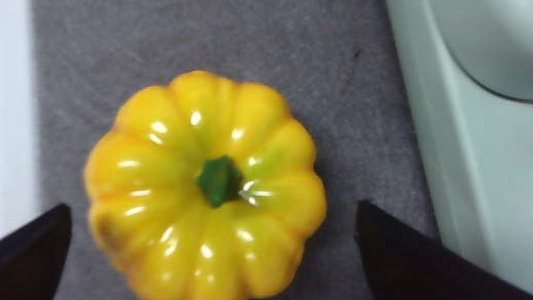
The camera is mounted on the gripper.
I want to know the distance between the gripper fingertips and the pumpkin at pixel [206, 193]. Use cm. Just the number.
1.6
